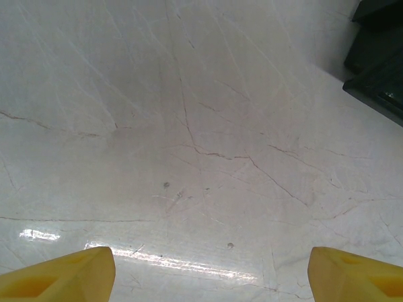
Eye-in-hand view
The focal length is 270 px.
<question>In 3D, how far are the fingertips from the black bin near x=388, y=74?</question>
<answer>approx. 128 millimetres</answer>
